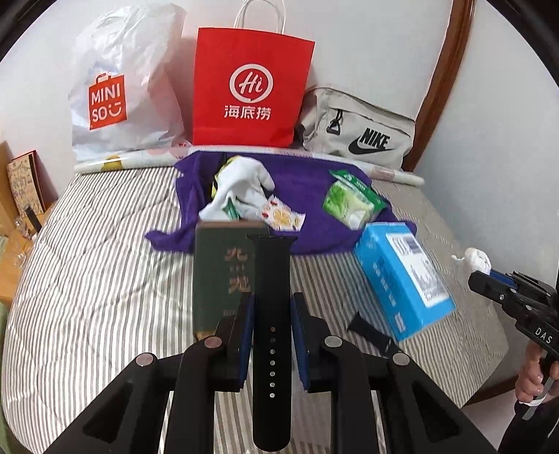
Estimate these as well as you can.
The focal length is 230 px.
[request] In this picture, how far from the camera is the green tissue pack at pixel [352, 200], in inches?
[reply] Roughly 13.1 inches.
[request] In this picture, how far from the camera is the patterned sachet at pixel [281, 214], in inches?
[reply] Roughly 12.8 inches.
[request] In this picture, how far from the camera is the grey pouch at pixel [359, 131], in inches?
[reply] Roughly 18.7 inches.
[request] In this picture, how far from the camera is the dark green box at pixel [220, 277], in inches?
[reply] Roughly 7.2 inches.
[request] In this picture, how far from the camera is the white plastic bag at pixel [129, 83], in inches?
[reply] Roughly 10.2 inches.
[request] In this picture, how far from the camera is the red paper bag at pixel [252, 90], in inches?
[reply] Roughly 15.3 inches.
